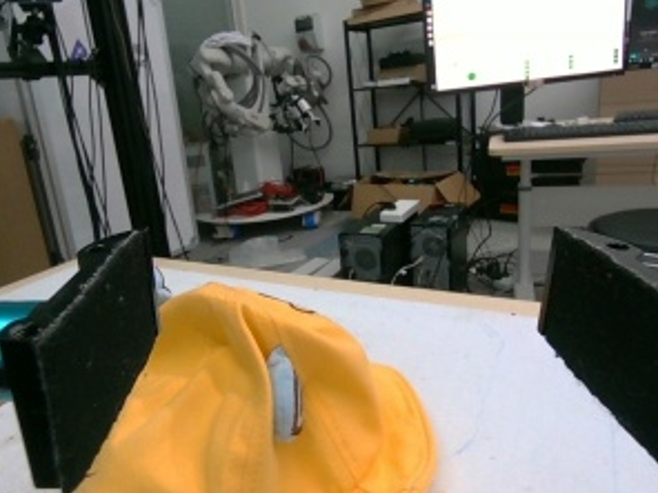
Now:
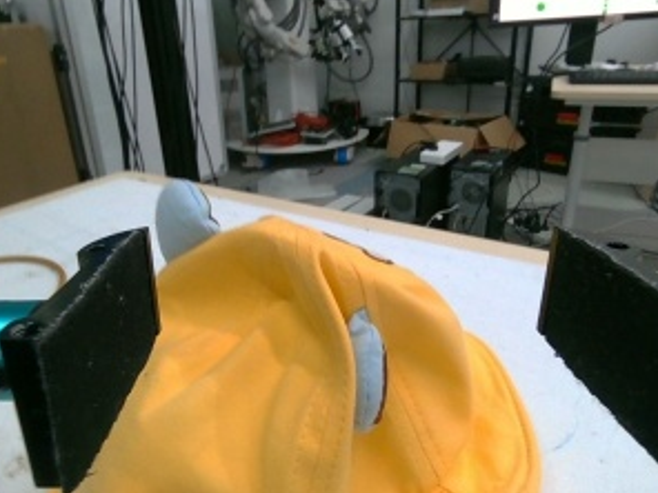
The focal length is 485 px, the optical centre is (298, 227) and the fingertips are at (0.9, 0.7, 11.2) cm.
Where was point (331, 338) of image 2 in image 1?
[254, 370]
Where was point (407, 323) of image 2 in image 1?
[319, 357]
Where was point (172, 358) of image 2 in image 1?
[137, 399]
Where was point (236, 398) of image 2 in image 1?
[186, 422]
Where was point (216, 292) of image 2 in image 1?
[170, 345]
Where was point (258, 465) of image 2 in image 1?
[203, 470]
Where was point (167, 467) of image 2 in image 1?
[134, 478]
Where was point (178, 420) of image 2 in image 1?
[142, 443]
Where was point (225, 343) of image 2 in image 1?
[178, 383]
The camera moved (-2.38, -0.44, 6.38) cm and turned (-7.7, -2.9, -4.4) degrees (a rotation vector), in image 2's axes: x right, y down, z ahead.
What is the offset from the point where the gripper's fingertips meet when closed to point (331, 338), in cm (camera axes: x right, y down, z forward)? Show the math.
Match in image 1: (254, 370)
Lens distortion: small
Corrected for the turn = (254, 370) rotated by (7.7, 2.9, 4.4) degrees = (272, 298)
Parallax in x = 272 - 331 = -59 px
Pixels from centre = 272 - 298 = -26 px
Depth = (focal length · move right - pixels from centre · move ahead) / parallax = (485 · (-2.38) - (-26) · 6.38) / (-59) = (-1154.3 - (-165.88)) / (-59) = -988.42 / (-59) = 16.8 cm
Right of the camera = (x - centre x) · depth / focal length = (331 - 298) · 16.8 / 485 = 1.1 cm
Down from the camera = (y - centre y) · depth / focal length = (338 - 227) · 16.8 / 485 = 3.8 cm
Offset = (right, down, depth) - fingertips = (1.1, 3.8, 16.8) - (0.9, 0.7, 11.2) = (0.2, 3.1, 5.6) cm
Is that point where the fingertips would close? no
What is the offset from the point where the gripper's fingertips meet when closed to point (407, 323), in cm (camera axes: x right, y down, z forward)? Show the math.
Match in image 1: (319, 357)
Lens distortion: small
Corrected for the turn = (319, 357) rotated by (7.7, 2.9, 4.4) degrees = (335, 292)
Parallax in x = 335 - 407 = -72 px
Pixels from centre = 335 - 298 = 37 px
Depth = (focal length · move right - pixels from centre · move ahead) / parallax = (485 · (-2.38) - 37 · 6.38) / (-72) = (-1154.3 - 236.06) / (-72) = -1390.36 / (-72) = 19.3 cm
Right of the camera = (x - centre x) · depth / focal length = (407 - 298) · 19.3 / 485 = 4.3 cm
Down from the camera = (y - centre y) · depth / focal length = (323 - 227) · 19.3 / 485 = 3.8 cm
Offset = (right, down, depth) - fingertips = (4.3, 3.8, 19.3) - (0.9, 0.7, 11.2) = (3.4, 3.1, 8.1) cm
Is that point where the fingertips would close? no
